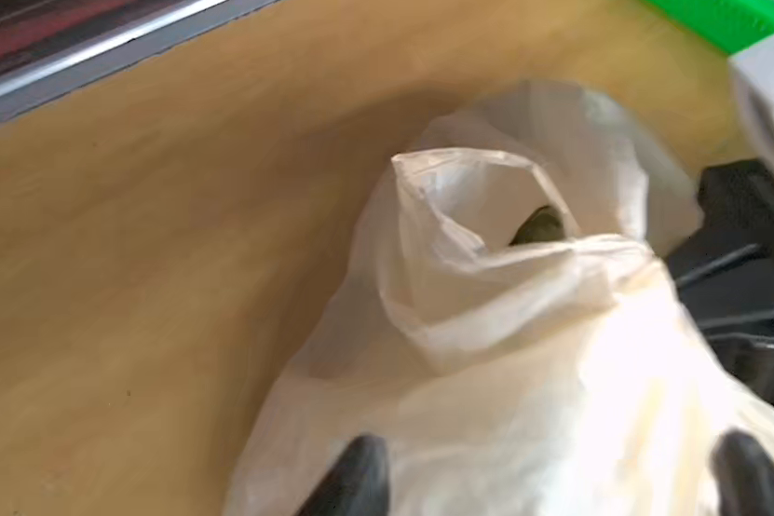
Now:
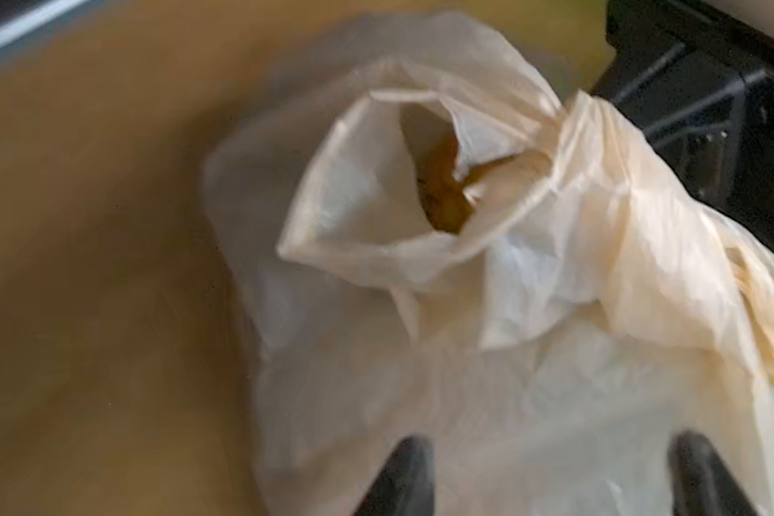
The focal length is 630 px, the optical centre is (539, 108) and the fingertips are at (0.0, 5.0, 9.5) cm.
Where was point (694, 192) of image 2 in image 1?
[741, 378]
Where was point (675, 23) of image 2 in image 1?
[756, 215]
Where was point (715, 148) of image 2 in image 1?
[765, 355]
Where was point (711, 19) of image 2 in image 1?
out of view
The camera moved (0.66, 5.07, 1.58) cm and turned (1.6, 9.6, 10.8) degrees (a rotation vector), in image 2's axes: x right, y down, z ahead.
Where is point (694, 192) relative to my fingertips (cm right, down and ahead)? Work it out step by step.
In image 1: (741, 378)
Lens distortion: small, but non-square pixels can throw off triangulation
Depth by eye ≈ 21.0 cm
Right of the camera ≈ 5.2 cm
Down from the camera ≈ 2.6 cm
From the fingertips = (right, down, depth) − fingertips = (5.2, 2.6, 21.0) − (0.0, 5.0, 9.5) = (5.2, -2.4, 11.5) cm
If I closed now, would that point be between the fingertips? no
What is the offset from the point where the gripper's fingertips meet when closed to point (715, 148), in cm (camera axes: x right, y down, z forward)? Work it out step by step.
In image 1: (765, 355)
Lens distortion: small, but non-square pixels can throw off triangulation
Depth by eye ≈ 20.0 cm
Right of the camera = (x − centre x) × depth ÷ focal length = (715 − 539) × 20.0 ÷ 630 = 5.6 cm
Down from the camera = (y − centre y) × depth ÷ focal length = (148 − 108) × 20.0 ÷ 630 = 1.3 cm
From the fingertips = (right, down, depth) − fingertips = (5.6, 1.3, 20.0) − (0.0, 5.0, 9.5) = (5.6, -3.7, 10.5) cm
If I closed now, would that point be between the fingertips? no
